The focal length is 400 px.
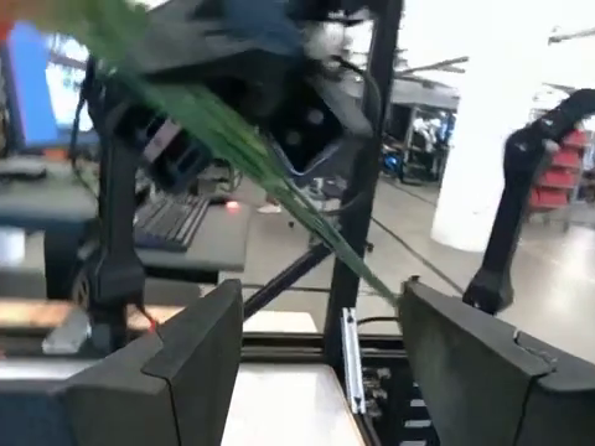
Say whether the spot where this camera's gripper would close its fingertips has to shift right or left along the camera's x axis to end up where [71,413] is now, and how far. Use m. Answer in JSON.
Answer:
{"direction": "left", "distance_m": 0.027}

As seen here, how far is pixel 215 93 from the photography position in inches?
7.06

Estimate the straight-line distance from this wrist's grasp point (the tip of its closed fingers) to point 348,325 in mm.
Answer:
539

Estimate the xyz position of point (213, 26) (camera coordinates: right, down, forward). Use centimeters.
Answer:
(-3.4, -7.9, 16.0)

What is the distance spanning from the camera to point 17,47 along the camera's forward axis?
744 millimetres

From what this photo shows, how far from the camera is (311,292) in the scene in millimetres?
2773

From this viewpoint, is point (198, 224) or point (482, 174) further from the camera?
point (482, 174)

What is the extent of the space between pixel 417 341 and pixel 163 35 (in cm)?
13.0

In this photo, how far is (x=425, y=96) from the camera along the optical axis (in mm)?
5279

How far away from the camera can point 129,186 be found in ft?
1.78

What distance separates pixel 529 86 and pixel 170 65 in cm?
469.0

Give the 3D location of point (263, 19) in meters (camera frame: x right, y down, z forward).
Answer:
(-0.015, -0.089, 0.175)

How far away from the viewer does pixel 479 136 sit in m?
4.16

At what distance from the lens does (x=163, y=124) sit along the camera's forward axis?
23.4 centimetres

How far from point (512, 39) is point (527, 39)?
0.444 feet

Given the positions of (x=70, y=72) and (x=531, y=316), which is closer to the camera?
(x=70, y=72)

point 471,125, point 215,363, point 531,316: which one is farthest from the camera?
point 471,125

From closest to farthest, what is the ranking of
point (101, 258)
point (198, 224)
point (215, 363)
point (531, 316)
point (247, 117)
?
point (215, 363) → point (247, 117) → point (101, 258) → point (198, 224) → point (531, 316)

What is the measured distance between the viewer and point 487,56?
4.04 m

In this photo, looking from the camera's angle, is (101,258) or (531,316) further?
(531,316)

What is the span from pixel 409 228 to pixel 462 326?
5056 mm

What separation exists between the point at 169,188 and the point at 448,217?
14.925 ft

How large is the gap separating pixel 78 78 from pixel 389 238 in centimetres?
394.5

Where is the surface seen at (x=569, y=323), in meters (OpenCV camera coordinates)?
(2.072, 0.771, 3.075)

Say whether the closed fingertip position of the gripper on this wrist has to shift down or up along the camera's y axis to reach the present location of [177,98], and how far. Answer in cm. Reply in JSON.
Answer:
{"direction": "up", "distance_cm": 6.8}

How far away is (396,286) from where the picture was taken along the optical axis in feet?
10.78

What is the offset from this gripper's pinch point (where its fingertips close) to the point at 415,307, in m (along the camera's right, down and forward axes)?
(0.020, 0.000, -0.015)
